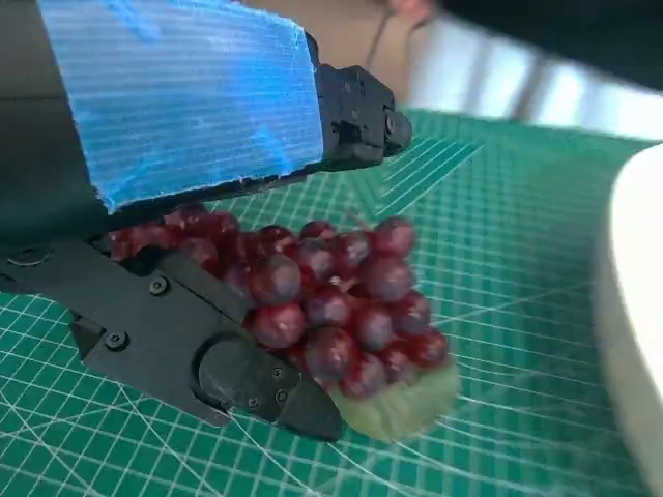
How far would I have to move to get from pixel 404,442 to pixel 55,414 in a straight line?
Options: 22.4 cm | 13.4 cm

13.4 cm

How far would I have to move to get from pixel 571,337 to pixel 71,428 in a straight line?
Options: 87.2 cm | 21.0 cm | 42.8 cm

21.0 cm

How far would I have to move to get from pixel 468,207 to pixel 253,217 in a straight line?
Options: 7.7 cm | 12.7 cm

12.7 cm

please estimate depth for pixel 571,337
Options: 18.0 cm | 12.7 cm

18.0 cm

